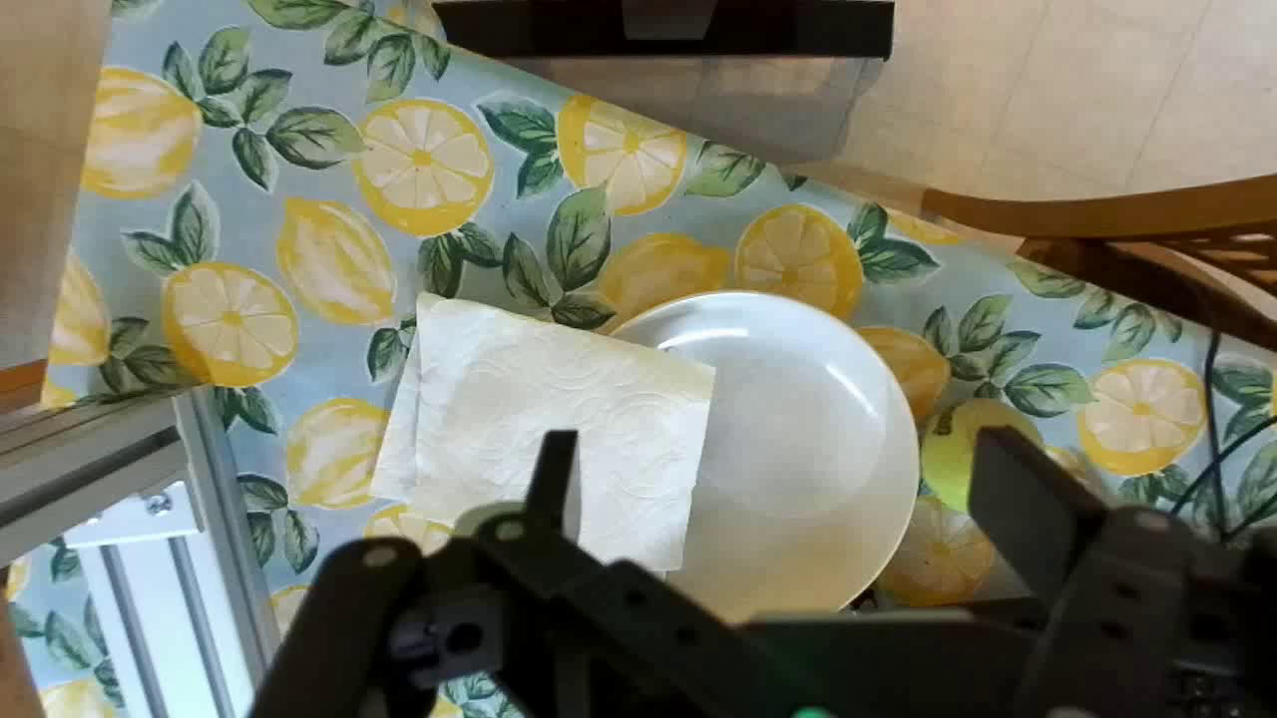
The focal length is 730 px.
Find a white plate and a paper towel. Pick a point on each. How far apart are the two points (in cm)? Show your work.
White plate: pixel (804, 495), depth ≈ 44.9 cm
Paper towel: pixel (525, 377), depth ≈ 40.5 cm
Offset in the image plane ≈ 18.0 cm
Depth offset = 44.9 - 40.5 = 4.4 cm
Distance = √(offset in the image plane² + depth offset²) = √(18.0² + 4.4²) = 18.5 cm
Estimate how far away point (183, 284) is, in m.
0.413
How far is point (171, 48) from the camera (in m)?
0.385
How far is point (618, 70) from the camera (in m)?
1.137
